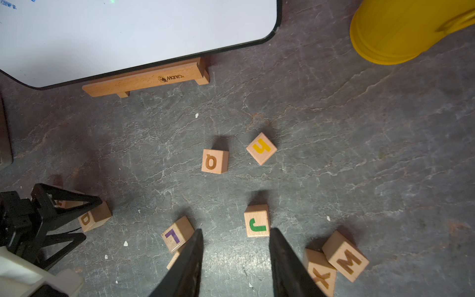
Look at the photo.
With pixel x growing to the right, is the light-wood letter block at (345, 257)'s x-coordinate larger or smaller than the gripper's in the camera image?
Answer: larger
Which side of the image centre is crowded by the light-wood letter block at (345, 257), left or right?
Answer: right
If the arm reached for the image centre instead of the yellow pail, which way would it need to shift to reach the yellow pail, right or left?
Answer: right
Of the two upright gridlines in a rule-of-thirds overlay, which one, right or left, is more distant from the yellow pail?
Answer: left
